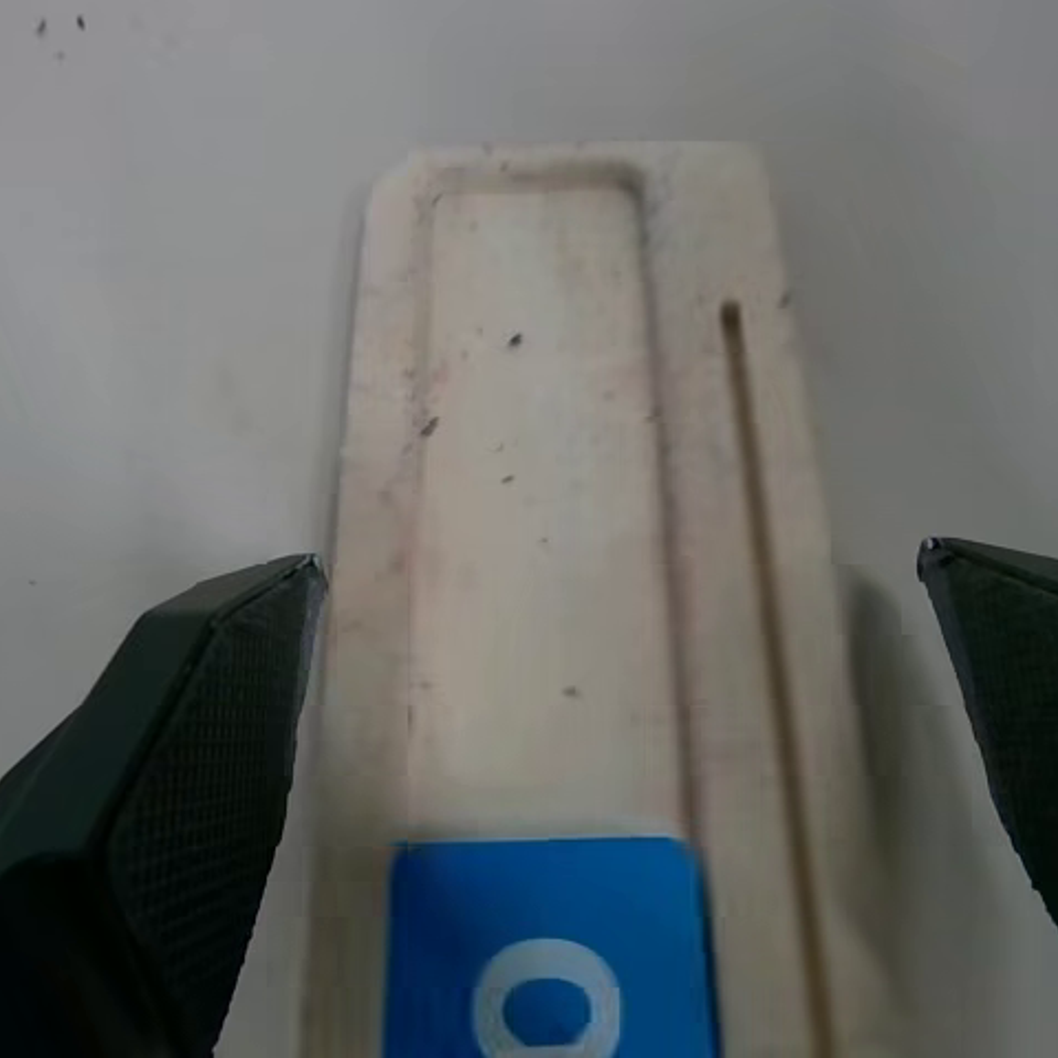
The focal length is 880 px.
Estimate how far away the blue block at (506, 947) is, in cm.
8.9
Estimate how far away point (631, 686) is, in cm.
10.5
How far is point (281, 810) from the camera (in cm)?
8.8
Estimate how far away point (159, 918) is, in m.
0.062
